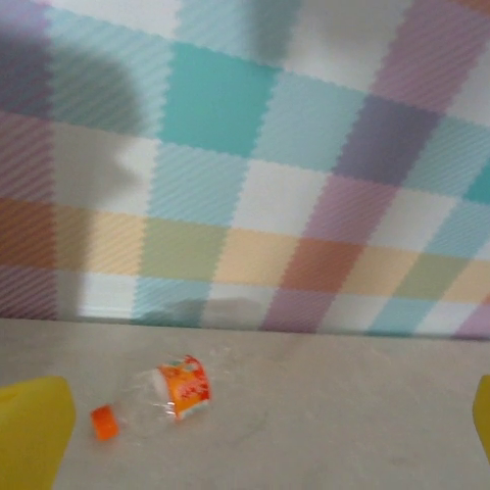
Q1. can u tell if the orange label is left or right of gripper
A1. Left, as far as I can tell.

